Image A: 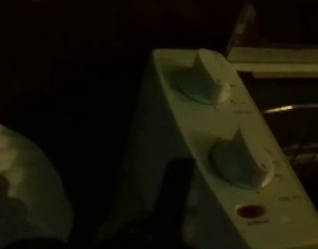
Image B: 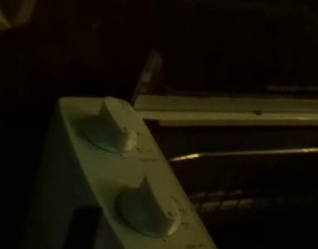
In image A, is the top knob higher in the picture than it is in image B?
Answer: yes
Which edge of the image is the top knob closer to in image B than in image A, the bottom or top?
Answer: bottom
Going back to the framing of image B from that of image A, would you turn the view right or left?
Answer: right
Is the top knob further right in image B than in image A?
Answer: no
